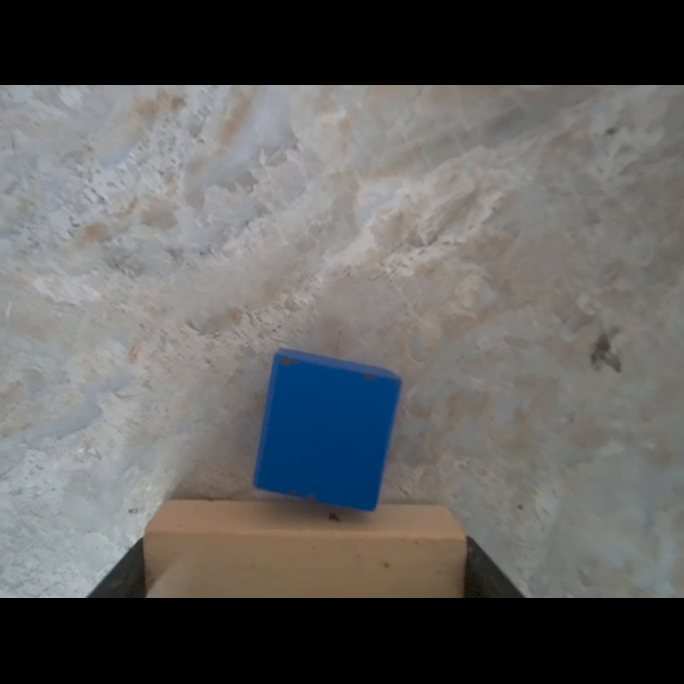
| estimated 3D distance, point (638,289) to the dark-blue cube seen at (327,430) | 87 millimetres |
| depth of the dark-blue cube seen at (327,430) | 83 millimetres |
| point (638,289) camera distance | 102 millimetres |
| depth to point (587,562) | 107 millimetres |
